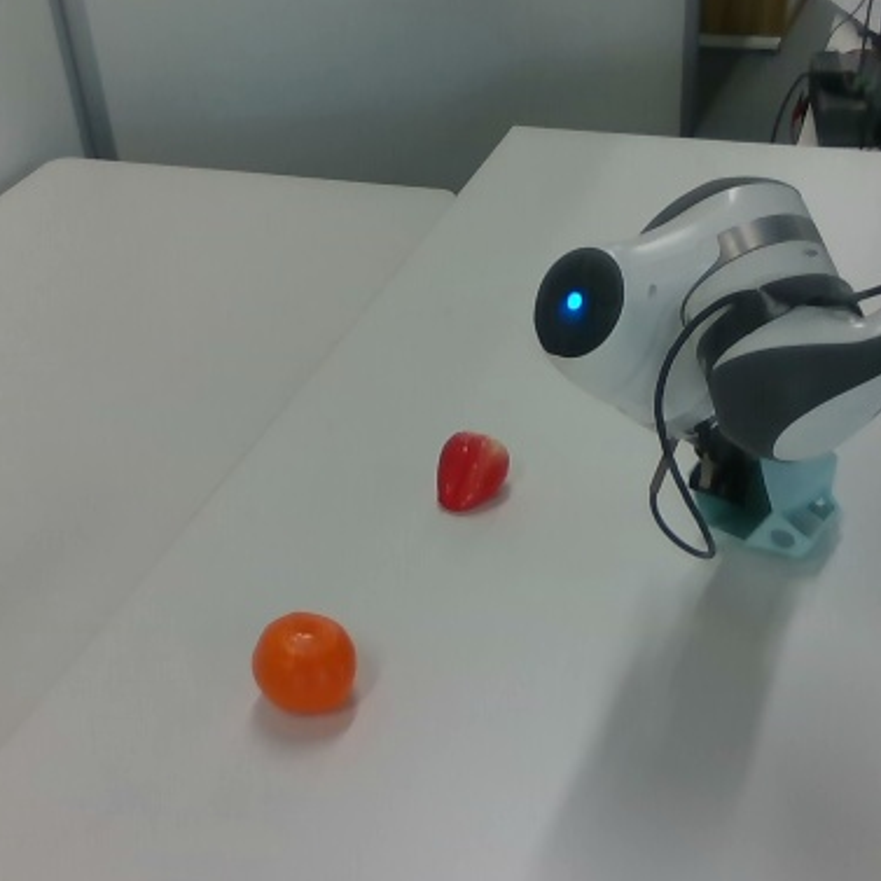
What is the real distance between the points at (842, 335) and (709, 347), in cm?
8.1
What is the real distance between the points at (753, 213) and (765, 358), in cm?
9.4
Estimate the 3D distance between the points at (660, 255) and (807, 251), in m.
0.086
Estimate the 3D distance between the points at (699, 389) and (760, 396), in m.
0.123
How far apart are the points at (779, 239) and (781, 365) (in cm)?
8.3
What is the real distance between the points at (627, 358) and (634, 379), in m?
0.025
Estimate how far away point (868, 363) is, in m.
0.804
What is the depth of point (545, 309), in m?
0.877
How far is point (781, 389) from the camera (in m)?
0.811
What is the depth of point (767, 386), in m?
0.816
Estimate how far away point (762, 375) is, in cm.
82.0
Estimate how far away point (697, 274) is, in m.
0.854
